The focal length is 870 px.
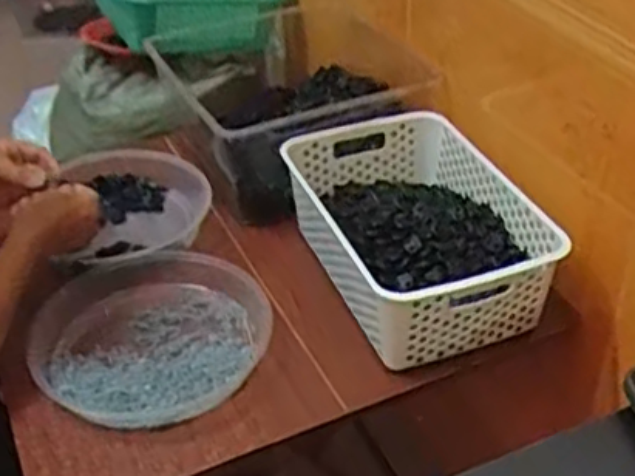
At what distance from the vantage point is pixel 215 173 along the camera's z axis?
3.639 ft

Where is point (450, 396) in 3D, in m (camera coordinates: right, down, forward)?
(0.140, 0.166, 0.910)

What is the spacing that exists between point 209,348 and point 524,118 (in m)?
0.518

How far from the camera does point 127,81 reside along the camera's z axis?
4.869 ft

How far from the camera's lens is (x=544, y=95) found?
3.591 feet

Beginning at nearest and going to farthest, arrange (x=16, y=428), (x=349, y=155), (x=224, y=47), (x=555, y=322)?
(x=16, y=428) → (x=555, y=322) → (x=349, y=155) → (x=224, y=47)

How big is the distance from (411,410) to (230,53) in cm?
85.0

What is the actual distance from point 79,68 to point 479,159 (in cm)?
76.3

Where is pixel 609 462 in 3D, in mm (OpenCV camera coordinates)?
(184, 142, 544)

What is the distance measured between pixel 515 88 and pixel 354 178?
236 mm

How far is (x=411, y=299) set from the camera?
797mm

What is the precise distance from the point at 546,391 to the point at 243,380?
0.340 meters

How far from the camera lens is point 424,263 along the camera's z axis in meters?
0.909

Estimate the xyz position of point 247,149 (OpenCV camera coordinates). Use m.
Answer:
(-0.084, -0.107, 1.050)

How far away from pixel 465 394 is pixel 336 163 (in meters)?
0.322

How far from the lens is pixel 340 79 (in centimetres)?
126.6

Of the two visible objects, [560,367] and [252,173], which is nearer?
[560,367]

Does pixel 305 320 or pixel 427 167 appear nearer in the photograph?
pixel 305 320

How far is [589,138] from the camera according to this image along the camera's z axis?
0.840 meters

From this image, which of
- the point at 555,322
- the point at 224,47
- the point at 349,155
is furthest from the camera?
the point at 224,47

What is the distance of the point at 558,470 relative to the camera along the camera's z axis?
540 millimetres

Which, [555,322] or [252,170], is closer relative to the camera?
[555,322]

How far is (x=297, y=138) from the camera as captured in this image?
1036 millimetres
